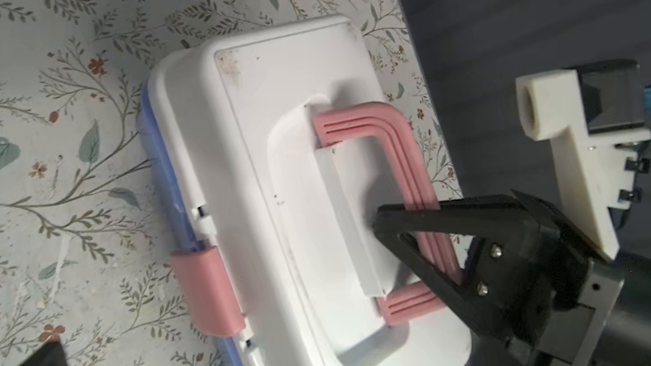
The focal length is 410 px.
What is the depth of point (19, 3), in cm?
30.0
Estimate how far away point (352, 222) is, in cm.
24.6
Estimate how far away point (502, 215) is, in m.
0.215
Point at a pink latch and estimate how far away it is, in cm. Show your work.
Pixel: (200, 270)
Opposite edges: (193, 252), (225, 336)
Size in pixels = √((225 - 193)² + (336 - 252)²) = 90 px
Physical size ≈ 4.7 cm
Depth = focal length · physical size / size in pixels = 410 · 4.7 / 90 = 21.4 cm
